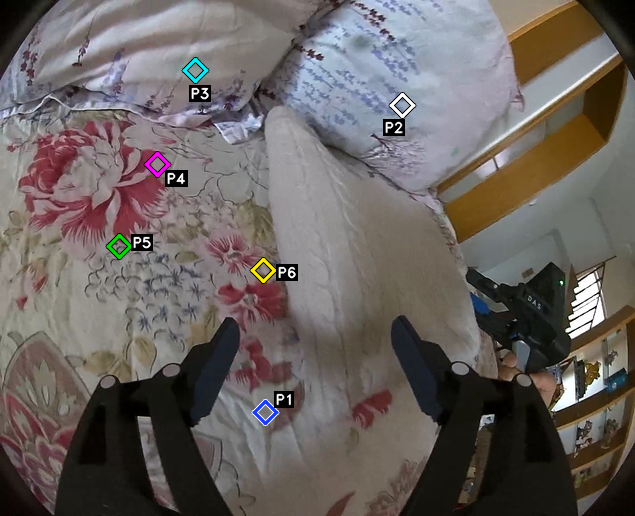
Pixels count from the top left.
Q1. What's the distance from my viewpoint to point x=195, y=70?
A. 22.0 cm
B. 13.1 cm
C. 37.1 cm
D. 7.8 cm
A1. B

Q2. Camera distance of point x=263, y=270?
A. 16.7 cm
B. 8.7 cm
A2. A

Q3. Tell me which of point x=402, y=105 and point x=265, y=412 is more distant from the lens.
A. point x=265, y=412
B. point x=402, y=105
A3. B

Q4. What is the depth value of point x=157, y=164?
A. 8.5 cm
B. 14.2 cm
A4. B

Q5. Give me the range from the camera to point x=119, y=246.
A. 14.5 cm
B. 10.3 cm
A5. B

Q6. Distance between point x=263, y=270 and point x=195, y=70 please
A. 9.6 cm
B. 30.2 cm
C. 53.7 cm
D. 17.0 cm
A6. D

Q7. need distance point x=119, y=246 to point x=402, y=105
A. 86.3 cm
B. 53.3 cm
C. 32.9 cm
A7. C

